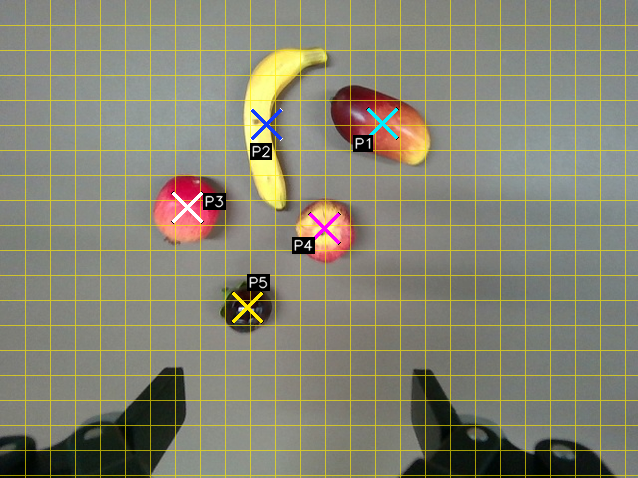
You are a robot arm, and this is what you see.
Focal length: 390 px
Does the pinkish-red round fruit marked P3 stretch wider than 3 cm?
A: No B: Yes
B: Yes

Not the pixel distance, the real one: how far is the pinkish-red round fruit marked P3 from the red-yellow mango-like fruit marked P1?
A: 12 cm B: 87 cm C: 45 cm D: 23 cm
D: 23 cm

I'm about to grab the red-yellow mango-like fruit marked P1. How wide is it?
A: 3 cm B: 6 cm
B: 6 cm

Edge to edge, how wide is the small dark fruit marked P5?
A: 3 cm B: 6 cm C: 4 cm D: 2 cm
B: 6 cm

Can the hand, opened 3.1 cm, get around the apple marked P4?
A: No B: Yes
A: No

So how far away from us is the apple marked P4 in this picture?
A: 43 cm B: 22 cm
A: 43 cm

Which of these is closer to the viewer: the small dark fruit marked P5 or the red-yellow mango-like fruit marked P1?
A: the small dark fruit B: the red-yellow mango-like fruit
B: the red-yellow mango-like fruit

